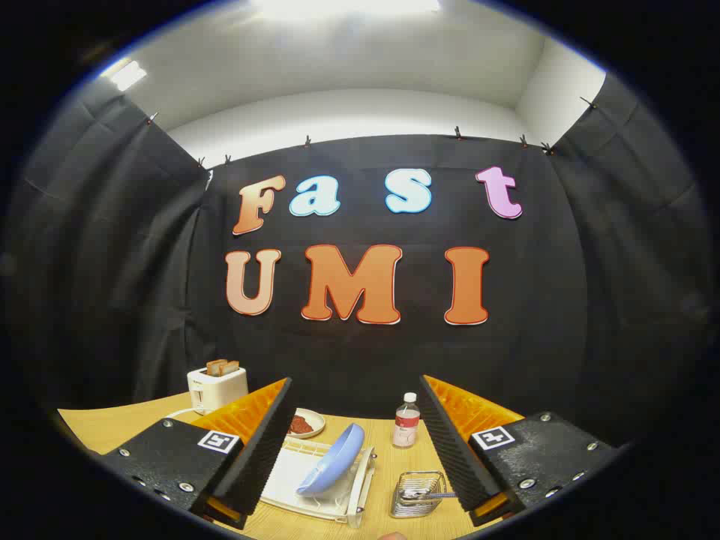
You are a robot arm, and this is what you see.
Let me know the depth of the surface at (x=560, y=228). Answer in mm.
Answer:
I'd say 723mm.
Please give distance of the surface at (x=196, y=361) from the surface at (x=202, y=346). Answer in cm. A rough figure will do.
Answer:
9cm
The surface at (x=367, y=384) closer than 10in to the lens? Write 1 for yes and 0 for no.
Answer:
0
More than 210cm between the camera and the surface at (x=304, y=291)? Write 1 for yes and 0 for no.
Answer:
0
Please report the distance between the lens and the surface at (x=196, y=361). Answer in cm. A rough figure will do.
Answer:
I'd say 85cm.
